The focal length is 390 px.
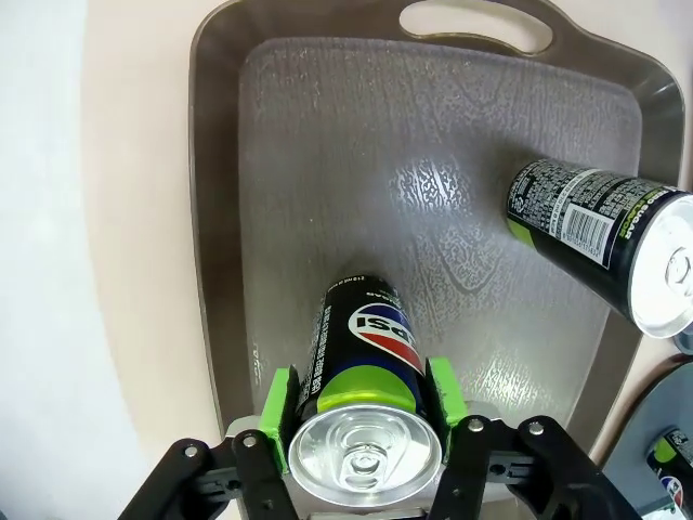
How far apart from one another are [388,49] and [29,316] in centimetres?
32.8

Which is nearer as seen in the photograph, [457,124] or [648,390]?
[457,124]

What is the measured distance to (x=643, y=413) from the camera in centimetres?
27.6

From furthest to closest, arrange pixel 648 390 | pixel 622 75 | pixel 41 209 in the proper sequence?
pixel 648 390 → pixel 41 209 → pixel 622 75

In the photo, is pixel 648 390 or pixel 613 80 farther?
pixel 648 390

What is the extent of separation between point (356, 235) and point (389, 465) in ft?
0.443

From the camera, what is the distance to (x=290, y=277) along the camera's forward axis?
0.746 ft

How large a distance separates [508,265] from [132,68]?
0.254 meters

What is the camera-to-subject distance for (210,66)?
0.563 ft

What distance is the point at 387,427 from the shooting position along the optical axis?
0.106 meters

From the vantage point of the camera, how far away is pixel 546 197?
0.161 meters

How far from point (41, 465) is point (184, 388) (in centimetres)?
29.3

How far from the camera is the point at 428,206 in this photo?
21.2cm

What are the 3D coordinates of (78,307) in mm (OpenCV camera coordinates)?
(-197, 31, 241)

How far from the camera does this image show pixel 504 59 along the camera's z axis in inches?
7.21

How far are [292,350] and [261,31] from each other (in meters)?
0.188

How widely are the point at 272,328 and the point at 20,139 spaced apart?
0.754 feet

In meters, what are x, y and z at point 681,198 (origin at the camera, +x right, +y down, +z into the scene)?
(0.106, -0.021, 0.090)

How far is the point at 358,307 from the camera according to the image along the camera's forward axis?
15.9 centimetres

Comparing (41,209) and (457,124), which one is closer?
(457,124)

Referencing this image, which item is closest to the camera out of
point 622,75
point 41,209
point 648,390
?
point 622,75

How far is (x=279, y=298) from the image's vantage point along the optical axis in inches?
9.14

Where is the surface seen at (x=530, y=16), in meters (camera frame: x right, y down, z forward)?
(0.103, -0.138, 0.171)
